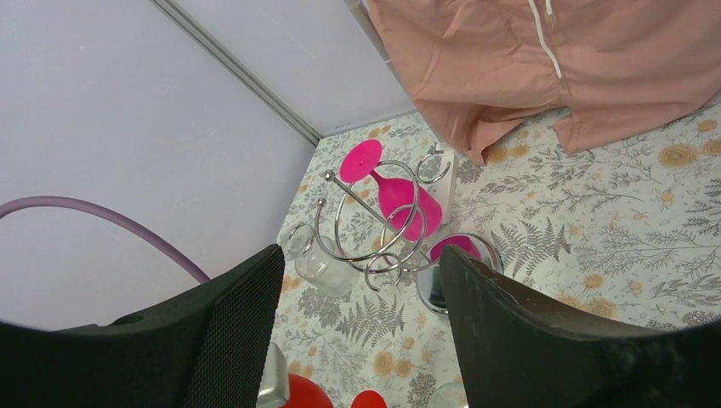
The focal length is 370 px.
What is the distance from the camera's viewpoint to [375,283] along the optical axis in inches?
28.01

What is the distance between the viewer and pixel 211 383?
0.081m

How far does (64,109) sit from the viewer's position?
0.726m

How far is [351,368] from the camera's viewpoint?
643 millimetres

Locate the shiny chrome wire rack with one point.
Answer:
(366, 212)

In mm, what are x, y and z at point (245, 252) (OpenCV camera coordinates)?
(-322, 121, 996)

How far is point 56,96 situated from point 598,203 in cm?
99.0

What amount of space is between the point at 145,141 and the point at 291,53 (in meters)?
0.400

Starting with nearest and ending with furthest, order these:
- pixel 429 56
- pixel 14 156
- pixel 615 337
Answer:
1. pixel 615 337
2. pixel 429 56
3. pixel 14 156

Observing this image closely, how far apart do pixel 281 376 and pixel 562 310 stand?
0.232 meters

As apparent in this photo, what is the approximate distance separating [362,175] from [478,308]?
1.338 ft

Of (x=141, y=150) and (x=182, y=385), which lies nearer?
(x=182, y=385)

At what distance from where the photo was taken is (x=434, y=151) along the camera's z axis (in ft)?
2.626

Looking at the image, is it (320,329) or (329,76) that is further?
(329,76)

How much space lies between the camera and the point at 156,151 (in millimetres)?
847

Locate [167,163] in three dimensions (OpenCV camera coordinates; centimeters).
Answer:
(-46.4, -10.6, 86.4)

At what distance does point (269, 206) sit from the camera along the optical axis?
106.1 centimetres

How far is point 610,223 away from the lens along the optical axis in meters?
0.505
